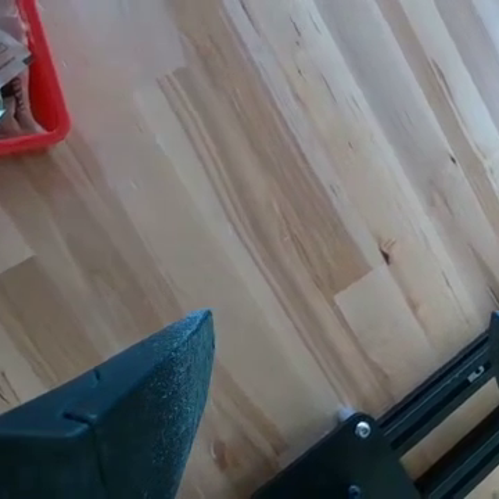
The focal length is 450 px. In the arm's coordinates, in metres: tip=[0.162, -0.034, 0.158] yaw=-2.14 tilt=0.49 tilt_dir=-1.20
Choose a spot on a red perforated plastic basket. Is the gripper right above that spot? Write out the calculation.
Red perforated plastic basket: pixel (47, 99)
Going straight down, the gripper lands at: (246, 289)
Offset right in the picture ≈ -0.105 m
Offset up in the picture ≈ 0.098 m
Picture right, in the arm's axes = (cos(yaw), sin(yaw)) = (cos(-2.14), sin(-2.14)) = (-0.539, -0.842)
Picture up, in the arm's axes = (-sin(yaw), cos(yaw)) = (0.842, -0.539)
Move = offset right × picture right + offset up × picture up = -0.105 × (-0.539, -0.842) + 0.098 × (0.842, -0.539) = (0.139, 0.036) m
Goal = tip + move = (0.162, -0.034) + (0.139, 0.036) = (0.301, 0.002) m
Distance to move = √(0.139² + 0.036²) = 0.144 m
Lined up (within 0.02 m)? 0.144 ≥ 0.02, so no
